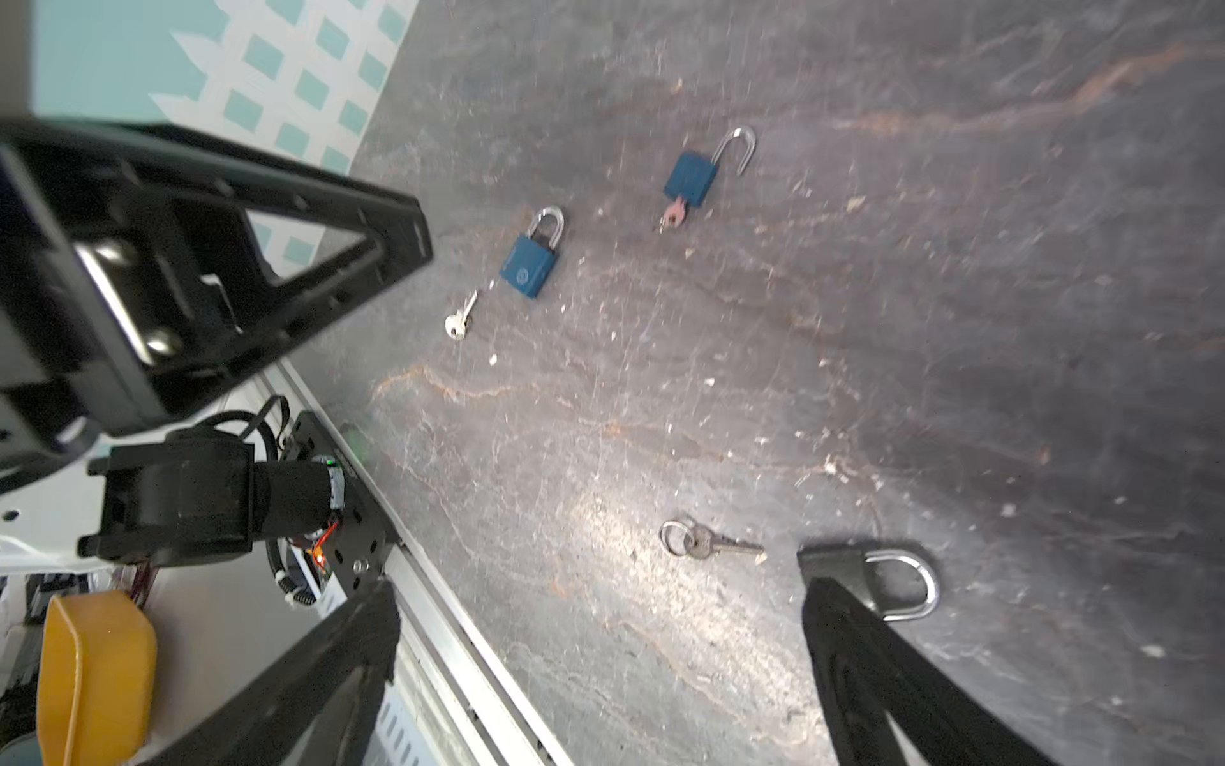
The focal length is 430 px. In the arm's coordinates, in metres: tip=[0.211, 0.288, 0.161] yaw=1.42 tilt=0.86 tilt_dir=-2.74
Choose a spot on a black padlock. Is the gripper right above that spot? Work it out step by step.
Black padlock: at (875, 576)
Where the gripper would land: (749, 535)
Gap right in the image ≈ 0.054 m
Gap up in the image ≈ -0.013 m
Image right, in the arm's axes = (cos(yaw), sin(yaw)) = (cos(1.42), sin(1.42)) = (0.150, 0.989)
Image up, in the arm's axes = (-sin(yaw), cos(yaw)) = (-0.989, 0.150)
Move = gap right × image right + gap up × image up = 0.054 × (0.150, 0.989) + (-0.013) × (-0.989, 0.150) = (0.021, 0.051) m
New position = tip + move = (0.211, 0.288) + (0.021, 0.051) = (0.232, 0.339) m
Distance to move = √(0.021² + 0.051²) = 0.055 m
Lined up (within 0.02 m)? 0.055 ≥ 0.02, so no
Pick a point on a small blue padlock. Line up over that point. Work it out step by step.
Small blue padlock: at (693, 177)
Where the gripper would land: (749, 535)
Gap right in the image ≈ -0.014 m
Gap up in the image ≈ 0.193 m
Image right, in the arm's axes = (cos(yaw), sin(yaw)) = (cos(1.42), sin(1.42)) = (0.150, 0.989)
Image up, in the arm's axes = (-sin(yaw), cos(yaw)) = (-0.989, 0.150)
Move = gap right × image right + gap up × image up = -0.014 × (0.150, 0.989) + 0.193 × (-0.989, 0.150) = (-0.193, 0.015) m
New position = tip + move = (0.211, 0.288) + (-0.193, 0.015) = (0.018, 0.303) m
Distance to move = √((-0.193)² + 0.015²) = 0.194 m
Already lined up (within 0.02 m)? 0.194 ≥ 0.02, so no
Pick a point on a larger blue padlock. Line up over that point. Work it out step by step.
Larger blue padlock: at (530, 265)
Where the gripper would land: (749, 535)
Gap right in the image ≈ -0.138 m
Gap up in the image ≈ 0.168 m
Image right, in the arm's axes = (cos(yaw), sin(yaw)) = (cos(1.42), sin(1.42)) = (0.150, 0.989)
Image up, in the arm's axes = (-sin(yaw), cos(yaw)) = (-0.989, 0.150)
Move = gap right × image right + gap up × image up = -0.138 × (0.150, 0.989) + 0.168 × (-0.989, 0.150) = (-0.187, -0.111) m
New position = tip + move = (0.211, 0.288) + (-0.187, -0.111) = (0.024, 0.177) m
Distance to move = √((-0.187)² + (-0.111)²) = 0.217 m
Already lined up (within 0.02 m)? 0.217 ≥ 0.02, so no
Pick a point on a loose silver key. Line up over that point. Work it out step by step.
Loose silver key: at (460, 316)
Where the gripper would land: (749, 535)
Gap right in the image ≈ -0.219 m
Gap up in the image ≈ 0.150 m
Image right, in the arm's axes = (cos(yaw), sin(yaw)) = (cos(1.42), sin(1.42)) = (0.150, 0.989)
Image up, in the arm's axes = (-sin(yaw), cos(yaw)) = (-0.989, 0.150)
Move = gap right × image right + gap up × image up = -0.219 × (0.150, 0.989) + 0.150 × (-0.989, 0.150) = (-0.181, -0.194) m
New position = tip + move = (0.211, 0.288) + (-0.181, -0.194) = (0.030, 0.094) m
Distance to move = √((-0.181)² + (-0.194)²) = 0.265 m
Already lined up (within 0.02 m)? 0.265 ≥ 0.02, so no
